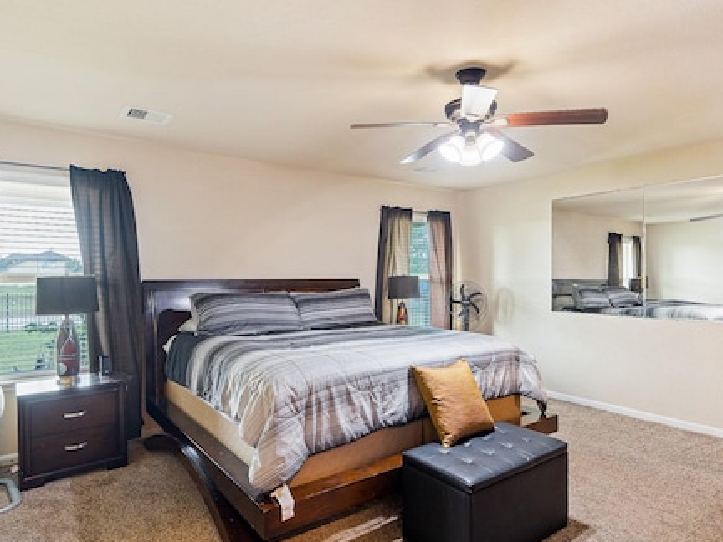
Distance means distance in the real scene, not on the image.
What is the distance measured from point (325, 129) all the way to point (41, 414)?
8.85 feet

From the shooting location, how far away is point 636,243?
443 cm

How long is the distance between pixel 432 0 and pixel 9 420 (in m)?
3.76

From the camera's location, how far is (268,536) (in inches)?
78.3

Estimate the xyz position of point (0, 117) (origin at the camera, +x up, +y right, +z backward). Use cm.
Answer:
(106, -250, -331)

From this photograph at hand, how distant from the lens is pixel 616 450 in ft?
11.4

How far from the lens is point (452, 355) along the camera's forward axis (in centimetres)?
292

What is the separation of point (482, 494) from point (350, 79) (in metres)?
2.22

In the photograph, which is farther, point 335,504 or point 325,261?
point 325,261

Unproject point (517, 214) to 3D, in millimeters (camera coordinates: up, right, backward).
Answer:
(626, 1773, -5467)

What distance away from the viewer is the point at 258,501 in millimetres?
2061

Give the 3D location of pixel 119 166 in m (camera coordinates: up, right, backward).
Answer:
(0.83, -1.93, -3.81)

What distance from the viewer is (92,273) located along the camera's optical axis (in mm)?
3562

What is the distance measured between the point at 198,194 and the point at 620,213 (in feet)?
12.8

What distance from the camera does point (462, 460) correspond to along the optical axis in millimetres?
2150

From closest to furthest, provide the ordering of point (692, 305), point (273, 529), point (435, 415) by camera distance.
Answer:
point (273, 529)
point (435, 415)
point (692, 305)

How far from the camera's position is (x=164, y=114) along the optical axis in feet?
10.8

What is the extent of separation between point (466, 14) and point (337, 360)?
5.68 ft

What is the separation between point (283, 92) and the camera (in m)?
2.91

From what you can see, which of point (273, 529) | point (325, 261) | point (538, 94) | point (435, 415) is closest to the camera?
point (273, 529)

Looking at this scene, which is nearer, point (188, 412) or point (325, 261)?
point (188, 412)

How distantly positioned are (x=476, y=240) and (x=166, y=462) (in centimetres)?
425

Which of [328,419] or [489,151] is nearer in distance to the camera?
[328,419]
